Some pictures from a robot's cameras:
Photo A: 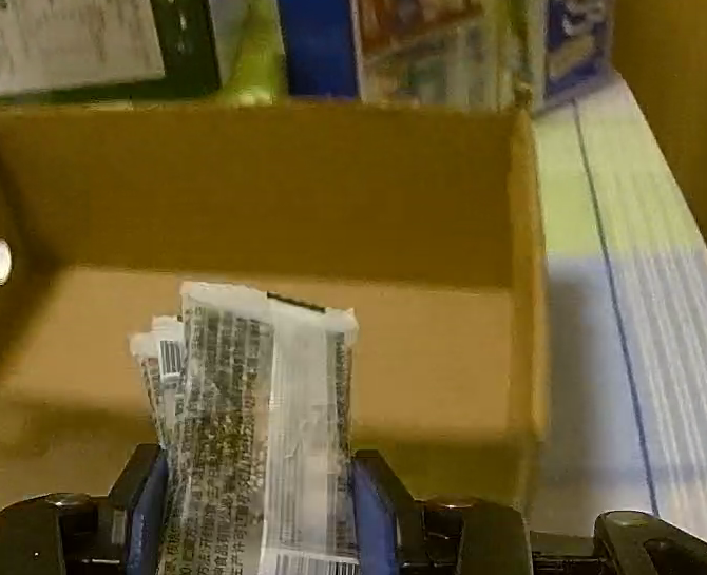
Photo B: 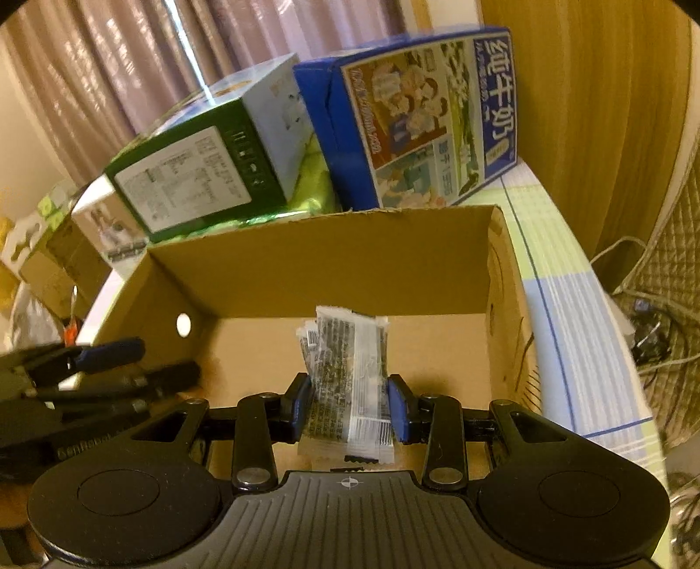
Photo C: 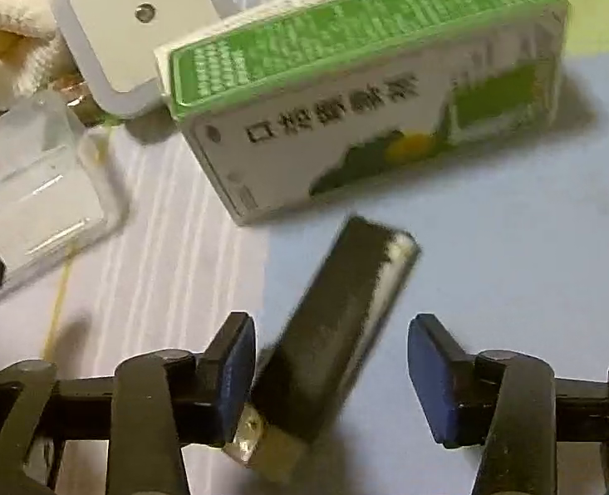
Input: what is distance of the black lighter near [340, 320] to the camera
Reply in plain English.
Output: About 17.7 cm.
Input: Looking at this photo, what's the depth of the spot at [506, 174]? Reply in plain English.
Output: That's 19.5 cm.
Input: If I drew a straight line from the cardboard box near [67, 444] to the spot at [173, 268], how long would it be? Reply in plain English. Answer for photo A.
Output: My estimate is 23.5 cm.
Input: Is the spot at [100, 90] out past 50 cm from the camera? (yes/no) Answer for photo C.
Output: no
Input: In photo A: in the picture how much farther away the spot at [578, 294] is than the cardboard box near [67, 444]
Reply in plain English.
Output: Roughly 19.5 cm farther from the camera.
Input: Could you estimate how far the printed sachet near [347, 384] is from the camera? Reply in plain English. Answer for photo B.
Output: About 14.1 cm from the camera.
